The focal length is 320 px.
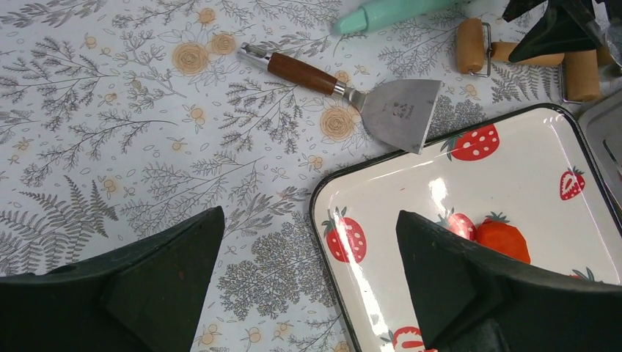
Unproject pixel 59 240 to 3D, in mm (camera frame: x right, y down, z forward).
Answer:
(-254, 62, 313)

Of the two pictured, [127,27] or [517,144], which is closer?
[127,27]

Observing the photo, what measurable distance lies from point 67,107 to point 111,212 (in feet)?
0.403

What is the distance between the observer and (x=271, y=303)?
0.328 meters

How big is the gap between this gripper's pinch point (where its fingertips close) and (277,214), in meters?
0.197

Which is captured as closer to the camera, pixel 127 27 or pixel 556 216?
pixel 127 27

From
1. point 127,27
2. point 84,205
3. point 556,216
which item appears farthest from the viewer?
point 556,216

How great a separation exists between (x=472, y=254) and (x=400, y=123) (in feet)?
0.916

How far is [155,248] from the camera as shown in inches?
3.63

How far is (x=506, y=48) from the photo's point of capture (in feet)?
1.255

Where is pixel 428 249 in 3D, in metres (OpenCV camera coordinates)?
(0.040, 0.025, 0.109)

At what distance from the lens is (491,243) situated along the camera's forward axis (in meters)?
0.349

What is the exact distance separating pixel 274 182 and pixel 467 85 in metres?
0.269

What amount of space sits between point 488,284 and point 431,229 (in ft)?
0.133

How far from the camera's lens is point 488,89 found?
39.6 cm

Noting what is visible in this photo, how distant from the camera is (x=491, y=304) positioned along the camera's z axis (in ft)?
0.237

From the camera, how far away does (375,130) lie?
1.177 ft

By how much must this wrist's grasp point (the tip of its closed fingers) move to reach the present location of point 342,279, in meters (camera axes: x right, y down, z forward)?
(0.034, 0.088, 0.185)

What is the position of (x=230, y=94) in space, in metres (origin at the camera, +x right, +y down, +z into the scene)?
(-0.092, -0.095, 0.354)

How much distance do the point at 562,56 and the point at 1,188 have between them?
0.646 meters

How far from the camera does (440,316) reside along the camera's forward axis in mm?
100

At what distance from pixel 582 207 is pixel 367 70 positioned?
12.40 inches

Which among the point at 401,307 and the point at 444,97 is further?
the point at 444,97

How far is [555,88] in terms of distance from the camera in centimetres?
40.9

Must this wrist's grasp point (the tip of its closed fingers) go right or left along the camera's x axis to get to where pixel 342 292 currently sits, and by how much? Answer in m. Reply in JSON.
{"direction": "right", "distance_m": 0.033}

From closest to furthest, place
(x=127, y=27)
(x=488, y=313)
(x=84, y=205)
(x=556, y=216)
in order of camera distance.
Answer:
(x=488, y=313) → (x=84, y=205) → (x=127, y=27) → (x=556, y=216)

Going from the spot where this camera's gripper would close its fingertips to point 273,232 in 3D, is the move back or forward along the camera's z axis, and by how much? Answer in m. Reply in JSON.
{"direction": "forward", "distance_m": 0.189}
